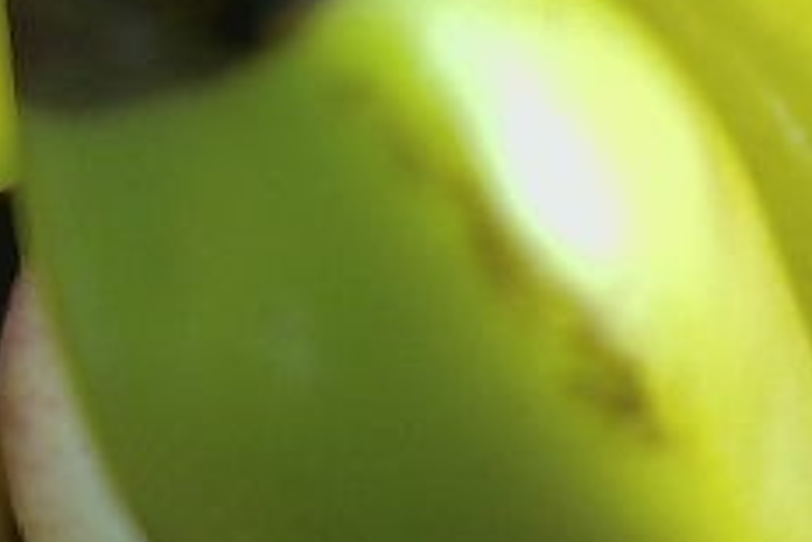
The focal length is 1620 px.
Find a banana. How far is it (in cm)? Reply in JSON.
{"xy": [404, 250], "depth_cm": 11.1}
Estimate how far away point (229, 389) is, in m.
0.12
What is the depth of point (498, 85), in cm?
11.5
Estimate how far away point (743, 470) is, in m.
0.12
